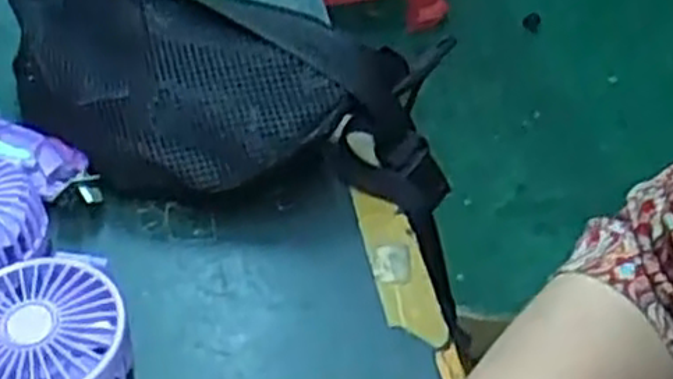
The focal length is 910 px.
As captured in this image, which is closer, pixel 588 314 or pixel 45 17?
pixel 588 314

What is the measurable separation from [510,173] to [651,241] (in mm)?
1377

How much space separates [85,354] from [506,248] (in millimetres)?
1180

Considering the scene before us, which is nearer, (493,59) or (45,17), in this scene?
(45,17)

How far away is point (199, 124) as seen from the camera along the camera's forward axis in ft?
1.673

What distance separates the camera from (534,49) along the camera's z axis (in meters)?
1.973

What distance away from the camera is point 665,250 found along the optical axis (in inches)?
14.79

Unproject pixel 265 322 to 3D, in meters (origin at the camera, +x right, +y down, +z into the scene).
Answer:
(-0.037, 0.069, 0.473)

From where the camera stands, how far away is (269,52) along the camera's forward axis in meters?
0.514

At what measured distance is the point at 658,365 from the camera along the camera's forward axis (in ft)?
1.237

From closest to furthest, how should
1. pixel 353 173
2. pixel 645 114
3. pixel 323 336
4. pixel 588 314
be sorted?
pixel 588 314 < pixel 323 336 < pixel 353 173 < pixel 645 114

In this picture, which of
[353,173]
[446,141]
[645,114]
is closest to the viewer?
[353,173]

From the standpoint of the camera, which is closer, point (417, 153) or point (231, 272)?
point (231, 272)

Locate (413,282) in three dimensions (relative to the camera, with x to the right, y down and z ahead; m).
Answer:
(0.040, 0.049, 0.491)

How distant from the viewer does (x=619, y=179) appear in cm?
183.2

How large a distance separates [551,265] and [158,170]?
1.119 meters

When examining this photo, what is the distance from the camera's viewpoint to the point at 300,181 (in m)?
0.541

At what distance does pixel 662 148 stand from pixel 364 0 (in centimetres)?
67.3

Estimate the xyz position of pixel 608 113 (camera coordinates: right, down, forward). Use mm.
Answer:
(545, -154, 1912)

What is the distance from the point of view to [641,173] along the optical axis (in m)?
1.878

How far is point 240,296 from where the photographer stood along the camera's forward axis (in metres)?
0.485

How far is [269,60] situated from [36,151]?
0.548ft

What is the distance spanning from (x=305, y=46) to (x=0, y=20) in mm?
277
